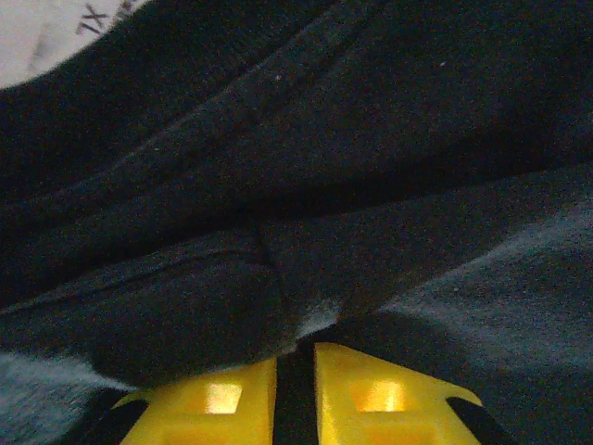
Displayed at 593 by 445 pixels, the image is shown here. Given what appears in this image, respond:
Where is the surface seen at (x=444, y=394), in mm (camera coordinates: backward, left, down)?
(-64, -27, 30)

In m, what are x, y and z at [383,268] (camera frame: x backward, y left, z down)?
(-0.080, -0.020, 0.010)

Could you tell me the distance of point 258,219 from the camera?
86 mm

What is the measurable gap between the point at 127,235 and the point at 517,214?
9.1 cm

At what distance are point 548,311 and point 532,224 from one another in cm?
2.9

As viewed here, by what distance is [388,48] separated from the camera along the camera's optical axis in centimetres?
8.4

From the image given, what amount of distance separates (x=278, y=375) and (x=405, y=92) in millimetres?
76

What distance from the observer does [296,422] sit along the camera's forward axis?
91 mm

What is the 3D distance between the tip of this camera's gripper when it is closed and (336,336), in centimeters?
1.3

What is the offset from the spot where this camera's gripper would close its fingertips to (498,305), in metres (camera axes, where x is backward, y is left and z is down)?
(-0.001, -0.053, -0.014)

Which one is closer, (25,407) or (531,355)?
(25,407)

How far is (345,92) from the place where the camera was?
8.4 cm

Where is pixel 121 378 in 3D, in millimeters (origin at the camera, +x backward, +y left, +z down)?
(-73, 34, 31)

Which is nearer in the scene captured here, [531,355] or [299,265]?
[299,265]

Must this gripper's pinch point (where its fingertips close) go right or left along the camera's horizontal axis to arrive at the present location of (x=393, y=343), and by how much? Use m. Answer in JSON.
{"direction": "right", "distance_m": 0.027}

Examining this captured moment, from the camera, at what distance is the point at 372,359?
78 mm

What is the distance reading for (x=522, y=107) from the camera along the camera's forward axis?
0.093 meters

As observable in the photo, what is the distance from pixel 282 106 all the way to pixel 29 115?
0.173 feet

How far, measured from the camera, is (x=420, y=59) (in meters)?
0.086

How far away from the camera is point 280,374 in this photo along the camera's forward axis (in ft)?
0.294

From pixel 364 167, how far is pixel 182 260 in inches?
1.86

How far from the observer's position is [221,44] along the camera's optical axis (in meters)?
0.078

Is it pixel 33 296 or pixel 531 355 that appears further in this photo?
pixel 531 355
